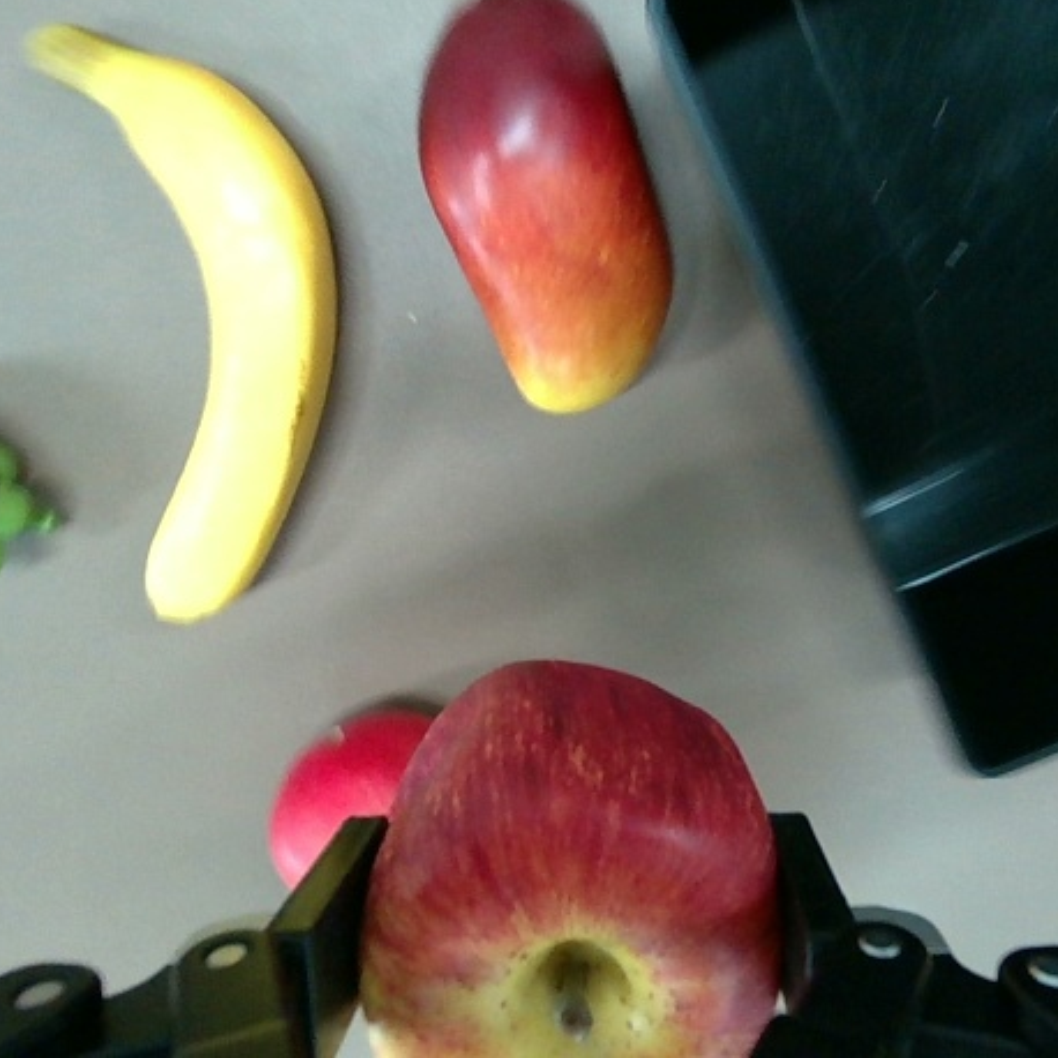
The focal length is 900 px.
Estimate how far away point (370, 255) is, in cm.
29.5
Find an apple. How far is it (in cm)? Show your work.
Position in the image: (574, 895)
Edge pixels: (377, 859), (775, 859)
Span in the image = 775 - 377 = 398 px
Real span ≈ 6.0 cm
Distance = focal length * real span / span in the image = 900 * 6.0 / 398 = 13.6 cm
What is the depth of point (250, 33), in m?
0.27
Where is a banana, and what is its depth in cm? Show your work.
Position in the image: (236, 181)
Edge pixels: (159, 55), (268, 551)
Span in the image = sqrt((268 - 159)^2 + (551 - 55)^2) = 508 px
Real span ≈ 15.5 cm
Distance = focal length * real span / span in the image = 900 * 15.5 / 508 = 27.5 cm
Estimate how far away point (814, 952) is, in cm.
11.4
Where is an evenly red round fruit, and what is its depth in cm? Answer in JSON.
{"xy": [343, 775], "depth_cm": 32.0}
